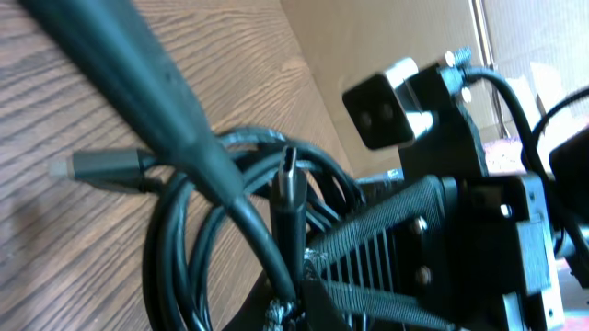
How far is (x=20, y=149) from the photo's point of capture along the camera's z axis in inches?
6.26

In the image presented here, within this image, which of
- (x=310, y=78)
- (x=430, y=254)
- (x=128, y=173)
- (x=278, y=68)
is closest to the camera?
(x=128, y=173)

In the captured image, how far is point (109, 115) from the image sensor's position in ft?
0.705

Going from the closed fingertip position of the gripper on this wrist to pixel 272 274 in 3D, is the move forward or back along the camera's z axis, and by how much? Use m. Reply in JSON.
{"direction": "back", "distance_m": 0.022}

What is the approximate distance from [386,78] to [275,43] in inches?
21.11

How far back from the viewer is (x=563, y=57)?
2.369 feet

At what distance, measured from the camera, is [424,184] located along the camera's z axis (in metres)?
0.132

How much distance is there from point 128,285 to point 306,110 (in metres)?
0.554

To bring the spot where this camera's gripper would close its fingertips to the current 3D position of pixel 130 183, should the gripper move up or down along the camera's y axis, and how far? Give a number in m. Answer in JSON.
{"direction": "up", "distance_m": 0.027}

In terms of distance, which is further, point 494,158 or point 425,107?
point 494,158

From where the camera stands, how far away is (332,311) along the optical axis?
6.2cm

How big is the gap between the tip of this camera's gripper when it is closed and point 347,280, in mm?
35

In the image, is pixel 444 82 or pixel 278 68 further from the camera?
pixel 278 68

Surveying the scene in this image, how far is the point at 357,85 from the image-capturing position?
6.44 inches

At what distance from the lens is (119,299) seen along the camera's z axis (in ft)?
0.596

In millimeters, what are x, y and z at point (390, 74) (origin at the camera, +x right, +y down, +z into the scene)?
(47, -46, 148)

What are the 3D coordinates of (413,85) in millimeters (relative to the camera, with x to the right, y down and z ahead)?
(59, -40, 148)

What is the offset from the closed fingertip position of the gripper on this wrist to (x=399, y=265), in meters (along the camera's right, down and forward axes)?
(0.047, 0.010, 0.035)

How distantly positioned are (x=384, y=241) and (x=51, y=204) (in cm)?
17.7

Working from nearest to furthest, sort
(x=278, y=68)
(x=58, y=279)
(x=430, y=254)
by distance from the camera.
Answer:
1. (x=430, y=254)
2. (x=58, y=279)
3. (x=278, y=68)

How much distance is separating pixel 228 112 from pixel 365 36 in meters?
0.556

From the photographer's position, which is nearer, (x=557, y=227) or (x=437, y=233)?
(x=437, y=233)

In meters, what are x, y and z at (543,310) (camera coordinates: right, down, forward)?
(0.095, 0.055, 0.114)

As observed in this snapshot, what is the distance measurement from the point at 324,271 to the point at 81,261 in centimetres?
14.4

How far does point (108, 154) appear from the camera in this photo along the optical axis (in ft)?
0.348

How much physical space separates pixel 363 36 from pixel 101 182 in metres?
0.793

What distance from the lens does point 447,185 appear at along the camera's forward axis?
0.135m
